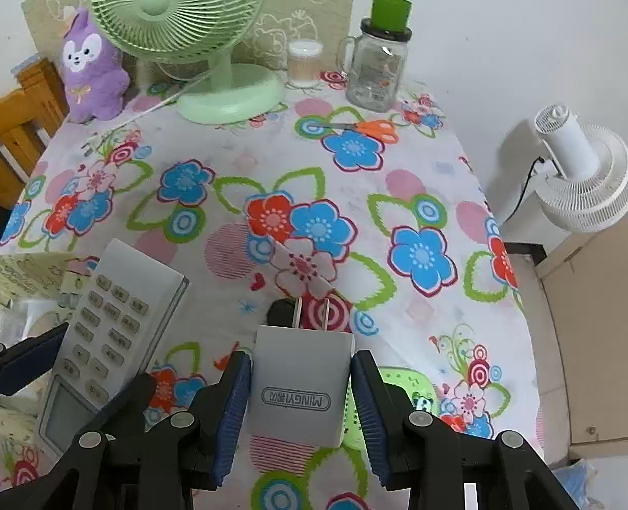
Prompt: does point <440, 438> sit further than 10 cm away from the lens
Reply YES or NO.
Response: NO

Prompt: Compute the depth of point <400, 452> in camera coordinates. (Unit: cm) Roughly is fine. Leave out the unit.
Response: 6

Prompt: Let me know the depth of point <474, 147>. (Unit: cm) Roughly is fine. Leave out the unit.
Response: 70

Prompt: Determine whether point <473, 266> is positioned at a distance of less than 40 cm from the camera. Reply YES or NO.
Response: YES

